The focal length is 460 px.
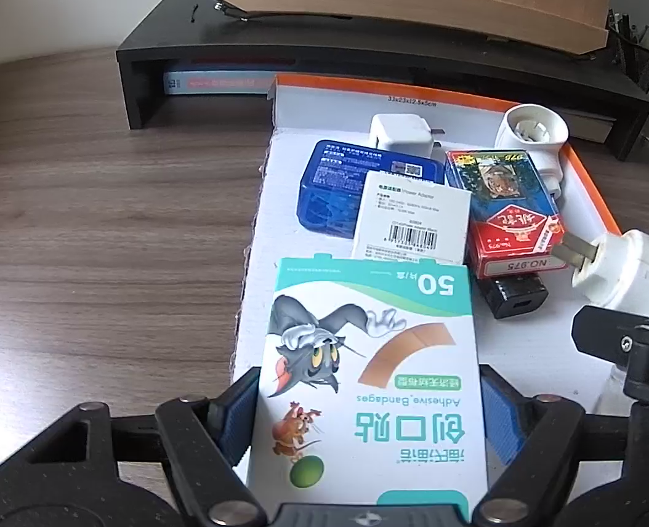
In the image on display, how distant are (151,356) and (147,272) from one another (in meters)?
0.060

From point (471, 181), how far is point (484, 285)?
65mm

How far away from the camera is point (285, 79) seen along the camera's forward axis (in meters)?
0.343

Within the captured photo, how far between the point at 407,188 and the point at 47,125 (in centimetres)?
35.7

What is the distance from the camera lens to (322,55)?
0.336 meters

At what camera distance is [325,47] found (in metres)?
0.330

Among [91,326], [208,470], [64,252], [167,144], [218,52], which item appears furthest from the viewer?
[167,144]

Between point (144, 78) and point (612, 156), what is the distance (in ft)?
1.543

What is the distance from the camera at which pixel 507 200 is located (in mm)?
262

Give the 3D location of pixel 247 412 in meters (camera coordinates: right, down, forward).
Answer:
(-0.022, 0.041, 0.123)

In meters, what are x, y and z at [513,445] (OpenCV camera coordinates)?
(0.046, 0.046, 0.101)

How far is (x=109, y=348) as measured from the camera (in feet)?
0.764

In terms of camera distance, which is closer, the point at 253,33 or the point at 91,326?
the point at 91,326

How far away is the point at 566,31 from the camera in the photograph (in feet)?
1.187

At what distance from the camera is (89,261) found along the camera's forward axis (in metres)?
0.272

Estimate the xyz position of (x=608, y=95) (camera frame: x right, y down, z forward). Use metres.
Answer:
(0.263, -0.162, 0.352)

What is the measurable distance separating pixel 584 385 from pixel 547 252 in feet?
0.272

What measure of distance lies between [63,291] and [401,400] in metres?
0.227

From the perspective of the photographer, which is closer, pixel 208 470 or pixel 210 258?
pixel 208 470

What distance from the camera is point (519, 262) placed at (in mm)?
240

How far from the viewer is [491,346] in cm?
24.6

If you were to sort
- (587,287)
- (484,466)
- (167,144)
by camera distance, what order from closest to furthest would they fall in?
(484,466) → (587,287) → (167,144)

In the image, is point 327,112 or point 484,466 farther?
point 327,112
